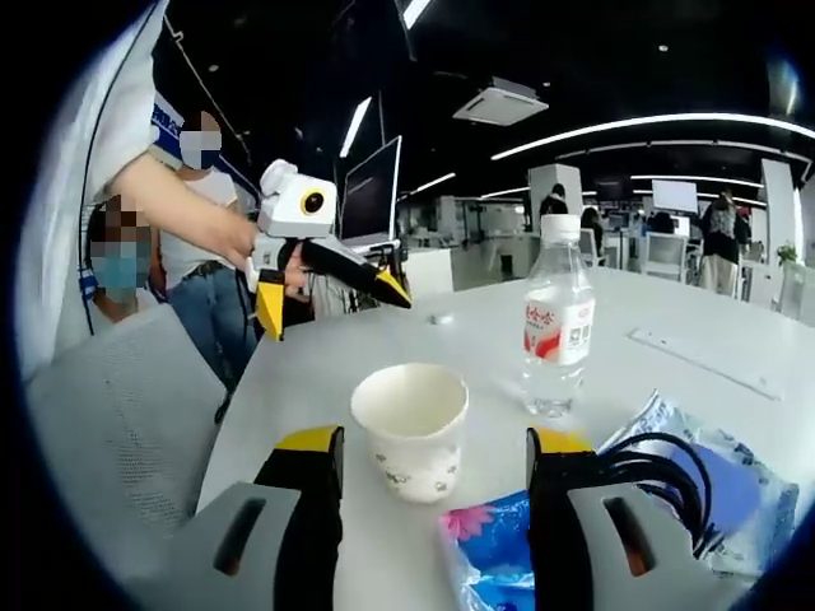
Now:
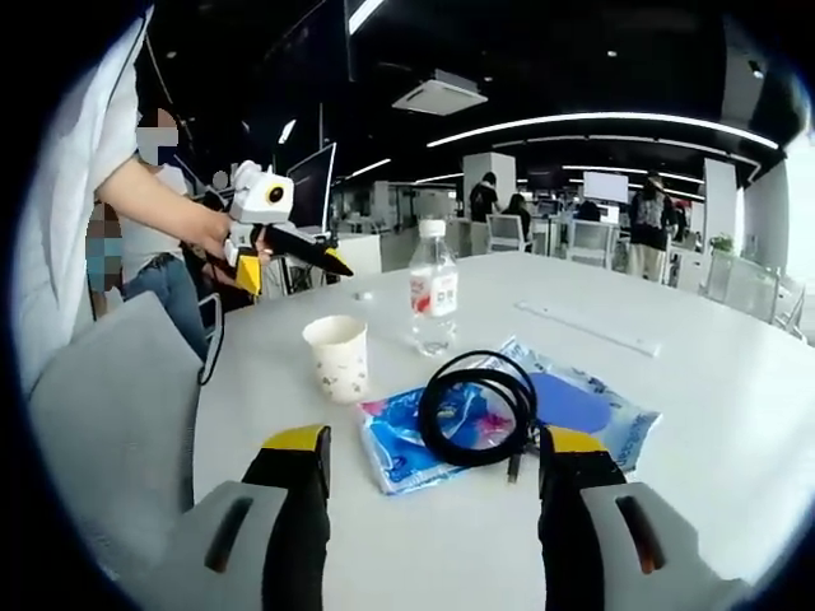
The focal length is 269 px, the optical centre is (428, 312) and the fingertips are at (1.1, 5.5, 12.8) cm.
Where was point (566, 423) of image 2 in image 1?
[724, 517]
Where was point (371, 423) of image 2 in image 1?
[471, 581]
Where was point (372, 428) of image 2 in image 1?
[472, 586]
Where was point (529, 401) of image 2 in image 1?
[703, 507]
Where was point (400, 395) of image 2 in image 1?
[512, 497]
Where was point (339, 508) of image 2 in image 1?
out of view
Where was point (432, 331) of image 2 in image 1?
[552, 384]
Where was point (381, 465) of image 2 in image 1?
out of view
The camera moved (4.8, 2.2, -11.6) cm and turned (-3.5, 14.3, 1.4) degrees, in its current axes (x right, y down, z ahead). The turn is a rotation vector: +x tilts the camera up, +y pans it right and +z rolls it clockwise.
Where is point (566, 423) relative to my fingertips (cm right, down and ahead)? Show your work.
Same point in image 1: (724, 517)
Lens distortion: too large to triangulate
Estimated depth ~ 20.8 cm
Right of the camera ~ 12.5 cm
Down from the camera ~ 10.2 cm
From the fingertips = (right, down, depth) - fingertips = (12.5, 10.2, 20.8) - (1.1, 5.5, 12.8) = (11.4, 4.7, 8.0) cm
If I closed now, would that point be between the fingertips? no
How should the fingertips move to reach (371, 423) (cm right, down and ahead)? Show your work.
Same point in image 1: (471, 581)
Lens distortion: too large to triangulate
Estimated depth ~ 19.2 cm
Right of the camera ~ -4.5 cm
Down from the camera ~ 8.6 cm
From the fingertips = (right, down, depth) - fingertips = (-4.5, 8.6, 19.2) - (1.1, 5.5, 12.8) = (-5.6, 3.1, 6.4) cm
If I closed now, would that point be between the fingertips? no
